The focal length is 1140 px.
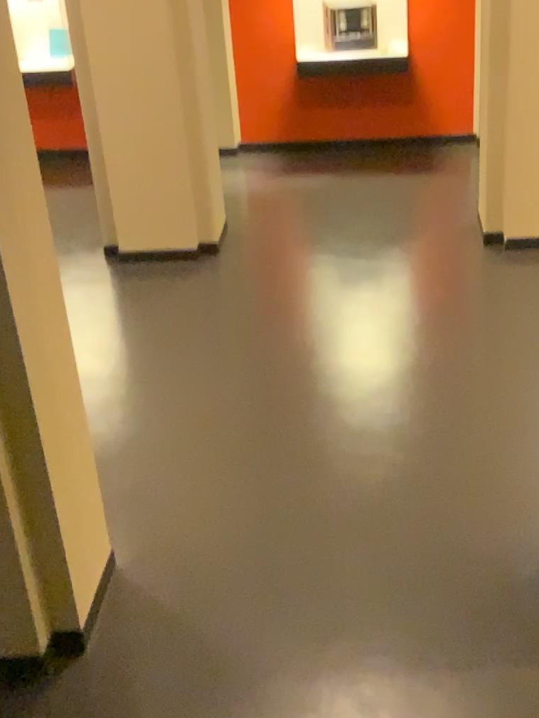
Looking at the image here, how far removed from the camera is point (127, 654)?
4.38 m

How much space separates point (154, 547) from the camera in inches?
197

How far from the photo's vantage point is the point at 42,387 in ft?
13.3

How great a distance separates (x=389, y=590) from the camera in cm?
460

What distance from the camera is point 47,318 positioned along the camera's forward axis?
413 centimetres

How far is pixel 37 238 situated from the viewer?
4033mm

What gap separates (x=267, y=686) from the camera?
4136mm

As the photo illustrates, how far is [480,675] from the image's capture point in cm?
409

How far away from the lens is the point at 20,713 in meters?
4.13
